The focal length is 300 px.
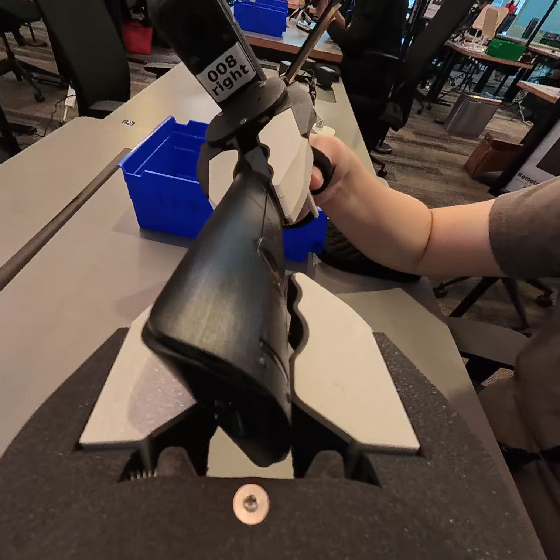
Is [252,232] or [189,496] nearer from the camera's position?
[189,496]

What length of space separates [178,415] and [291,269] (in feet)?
1.30

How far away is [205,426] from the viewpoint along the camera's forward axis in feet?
0.23

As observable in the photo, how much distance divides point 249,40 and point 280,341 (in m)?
1.95

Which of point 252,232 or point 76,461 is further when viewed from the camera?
point 252,232

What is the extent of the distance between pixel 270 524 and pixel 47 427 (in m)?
0.05

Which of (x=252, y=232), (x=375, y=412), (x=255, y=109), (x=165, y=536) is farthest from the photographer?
(x=255, y=109)

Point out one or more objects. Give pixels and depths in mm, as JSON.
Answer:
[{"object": "blue bin", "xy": [164, 186], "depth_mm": 392}]

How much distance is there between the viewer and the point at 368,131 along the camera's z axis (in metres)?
1.98

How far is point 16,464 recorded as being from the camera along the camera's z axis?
0.167ft

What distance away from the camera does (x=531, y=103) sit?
3.85m

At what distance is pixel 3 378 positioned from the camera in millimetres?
256

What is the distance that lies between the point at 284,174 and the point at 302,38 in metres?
2.10

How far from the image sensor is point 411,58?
1924 mm

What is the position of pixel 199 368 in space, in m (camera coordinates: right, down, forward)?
(-0.017, 0.018, 0.058)

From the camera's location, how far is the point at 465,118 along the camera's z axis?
3.82 meters

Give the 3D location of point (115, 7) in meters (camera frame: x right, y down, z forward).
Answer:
(-1.802, -2.935, 3.228)

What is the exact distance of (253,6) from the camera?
163.5 cm
